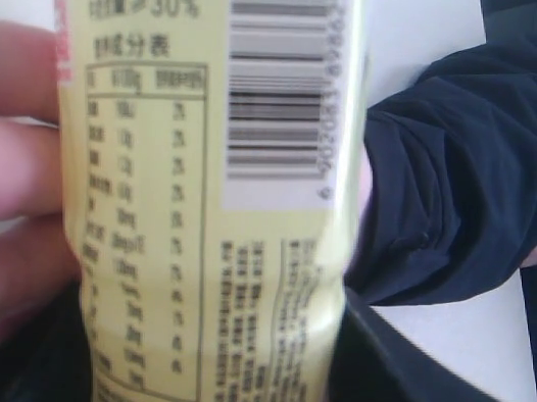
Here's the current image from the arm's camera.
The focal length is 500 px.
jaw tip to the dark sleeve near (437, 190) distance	16.9cm
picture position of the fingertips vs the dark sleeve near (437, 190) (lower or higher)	lower
